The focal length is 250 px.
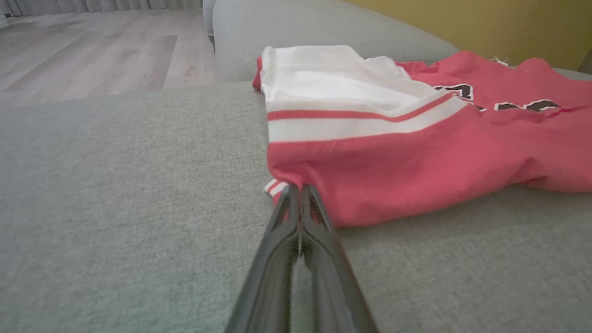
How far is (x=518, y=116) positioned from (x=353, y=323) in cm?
21.1

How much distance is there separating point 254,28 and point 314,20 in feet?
0.474

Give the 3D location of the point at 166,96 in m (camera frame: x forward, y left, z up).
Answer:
(0.237, 0.122, 0.067)

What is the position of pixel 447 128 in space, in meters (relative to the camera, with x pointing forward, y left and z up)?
(0.141, -0.086, 0.022)

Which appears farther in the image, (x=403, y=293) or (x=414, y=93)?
(x=414, y=93)

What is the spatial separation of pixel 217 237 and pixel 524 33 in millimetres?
734

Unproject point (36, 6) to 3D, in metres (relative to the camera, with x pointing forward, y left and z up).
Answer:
(2.451, 2.685, 1.657)

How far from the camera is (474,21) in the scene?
23.10 inches

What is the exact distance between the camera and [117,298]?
88 mm

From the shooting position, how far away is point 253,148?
0.159m

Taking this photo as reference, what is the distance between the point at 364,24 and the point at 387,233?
24.25 inches

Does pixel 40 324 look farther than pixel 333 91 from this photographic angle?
No

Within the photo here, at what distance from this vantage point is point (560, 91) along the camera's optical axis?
24.7cm

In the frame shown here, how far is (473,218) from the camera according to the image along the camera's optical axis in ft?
0.394

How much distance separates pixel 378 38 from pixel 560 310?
55.8 cm

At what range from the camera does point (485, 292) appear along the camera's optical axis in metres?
0.093

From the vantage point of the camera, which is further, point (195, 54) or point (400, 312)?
point (195, 54)

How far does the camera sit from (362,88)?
0.571ft

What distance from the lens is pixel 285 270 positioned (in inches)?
2.66

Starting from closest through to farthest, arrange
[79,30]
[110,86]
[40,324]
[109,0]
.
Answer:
[40,324], [110,86], [79,30], [109,0]

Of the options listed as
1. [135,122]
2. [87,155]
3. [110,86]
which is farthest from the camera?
[110,86]

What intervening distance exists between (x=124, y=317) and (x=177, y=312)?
1.8 cm

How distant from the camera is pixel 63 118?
0.201 metres
